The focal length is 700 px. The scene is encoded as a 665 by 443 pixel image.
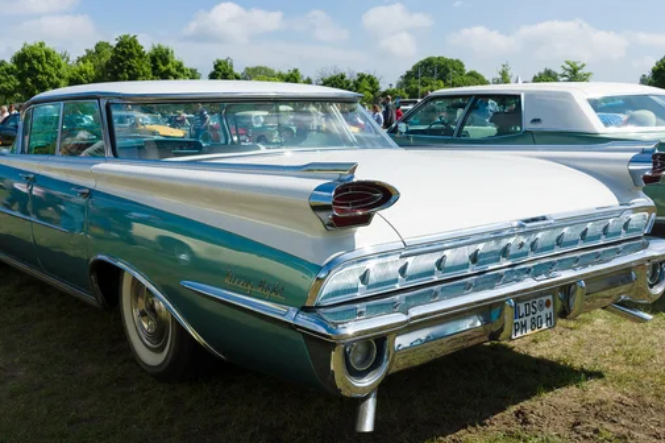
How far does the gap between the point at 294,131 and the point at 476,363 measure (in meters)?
1.56

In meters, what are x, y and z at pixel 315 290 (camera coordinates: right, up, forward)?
(-0.06, -0.22, 2.27)

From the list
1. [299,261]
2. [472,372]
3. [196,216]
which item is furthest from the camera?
[472,372]

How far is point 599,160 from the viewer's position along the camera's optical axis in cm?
355

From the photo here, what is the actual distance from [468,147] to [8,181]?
2991mm

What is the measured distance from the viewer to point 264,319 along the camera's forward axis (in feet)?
7.95

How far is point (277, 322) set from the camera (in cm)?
237

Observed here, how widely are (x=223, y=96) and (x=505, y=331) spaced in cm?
190

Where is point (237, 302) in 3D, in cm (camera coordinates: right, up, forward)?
(-34, -29, 252)

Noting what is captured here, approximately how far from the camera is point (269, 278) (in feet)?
7.95

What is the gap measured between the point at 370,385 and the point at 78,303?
2.99 m

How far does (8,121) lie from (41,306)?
1723 cm

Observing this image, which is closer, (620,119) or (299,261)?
(299,261)

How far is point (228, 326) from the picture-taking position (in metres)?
2.62

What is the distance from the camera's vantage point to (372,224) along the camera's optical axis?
2.45 meters

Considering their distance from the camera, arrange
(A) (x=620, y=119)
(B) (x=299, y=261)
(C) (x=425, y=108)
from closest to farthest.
(B) (x=299, y=261), (A) (x=620, y=119), (C) (x=425, y=108)

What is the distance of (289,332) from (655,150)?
222 centimetres

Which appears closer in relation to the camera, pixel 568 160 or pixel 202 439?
pixel 202 439

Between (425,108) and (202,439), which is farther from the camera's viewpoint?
(425,108)

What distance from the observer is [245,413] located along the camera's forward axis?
310 centimetres

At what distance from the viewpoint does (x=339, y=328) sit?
2.23m

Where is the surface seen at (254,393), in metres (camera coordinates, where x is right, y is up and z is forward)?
(-0.37, -0.81, 3.29)

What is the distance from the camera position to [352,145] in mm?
3991
